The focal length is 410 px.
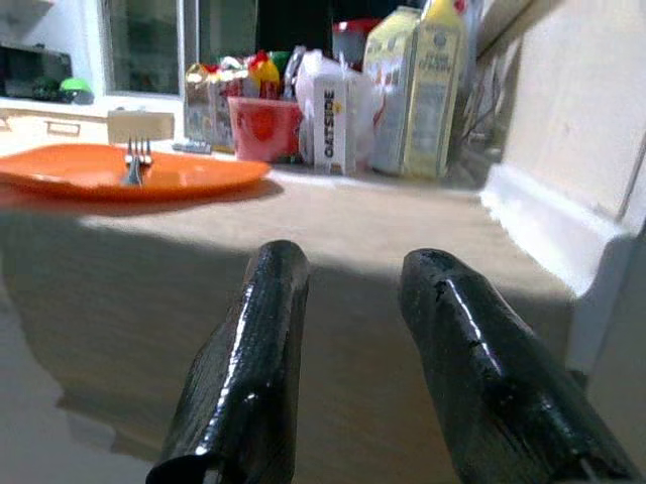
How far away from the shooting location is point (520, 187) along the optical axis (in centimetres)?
33.4

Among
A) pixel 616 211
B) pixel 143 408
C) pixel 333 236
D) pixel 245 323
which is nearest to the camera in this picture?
pixel 245 323

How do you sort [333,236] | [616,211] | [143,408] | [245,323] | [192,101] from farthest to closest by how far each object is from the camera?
[192,101], [143,408], [333,236], [616,211], [245,323]

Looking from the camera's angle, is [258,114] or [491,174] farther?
[258,114]

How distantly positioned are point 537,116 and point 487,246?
16.1 cm

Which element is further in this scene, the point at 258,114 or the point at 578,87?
the point at 258,114

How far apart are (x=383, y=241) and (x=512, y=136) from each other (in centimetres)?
26.0

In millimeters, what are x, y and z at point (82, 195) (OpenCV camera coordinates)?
(-154, -28, 266)

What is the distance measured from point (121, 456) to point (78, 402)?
0.056 m

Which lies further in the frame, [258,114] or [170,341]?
[258,114]

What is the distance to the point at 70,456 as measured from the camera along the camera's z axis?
0.338 metres

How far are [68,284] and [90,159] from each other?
0.212 m

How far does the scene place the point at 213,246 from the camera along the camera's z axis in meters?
0.226

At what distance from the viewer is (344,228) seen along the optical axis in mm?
272

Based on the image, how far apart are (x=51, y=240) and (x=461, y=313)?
263mm

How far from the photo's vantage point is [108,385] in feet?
0.953

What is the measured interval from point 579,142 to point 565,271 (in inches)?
3.68

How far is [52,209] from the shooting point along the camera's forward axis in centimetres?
25.7

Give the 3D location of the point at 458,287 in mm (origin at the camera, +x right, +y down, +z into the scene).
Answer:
(26, 9, 75)

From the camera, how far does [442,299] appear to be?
0.248 feet

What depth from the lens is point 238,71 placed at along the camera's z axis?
2.129ft

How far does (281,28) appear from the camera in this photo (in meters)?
0.782

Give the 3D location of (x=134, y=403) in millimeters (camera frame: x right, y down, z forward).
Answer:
(-132, 119, 291)
